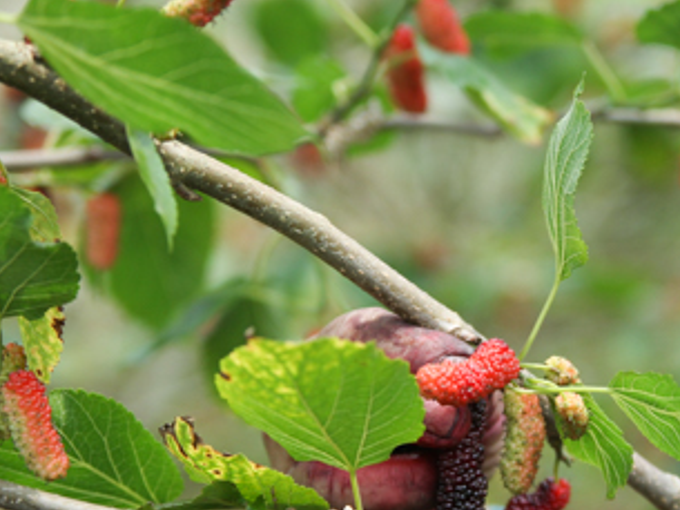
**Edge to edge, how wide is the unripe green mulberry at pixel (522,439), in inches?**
0.4 in

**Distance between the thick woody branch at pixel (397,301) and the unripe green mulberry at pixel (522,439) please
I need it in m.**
About 0.045 m apart.

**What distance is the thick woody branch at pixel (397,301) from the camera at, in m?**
About 0.300 m from the camera.

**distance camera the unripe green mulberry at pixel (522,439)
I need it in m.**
That's 0.296 m.

